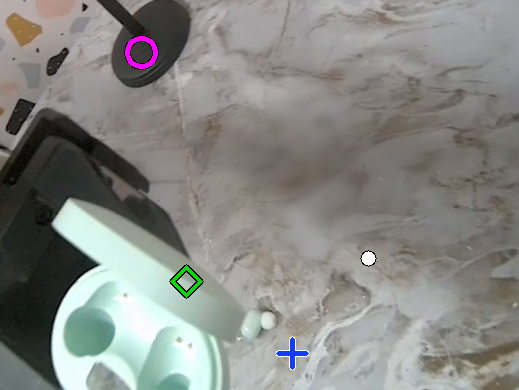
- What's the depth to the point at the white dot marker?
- 39.1 cm
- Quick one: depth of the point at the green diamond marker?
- 12.3 cm
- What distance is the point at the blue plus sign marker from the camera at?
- 39.3 cm
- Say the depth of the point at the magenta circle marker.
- 59.4 cm
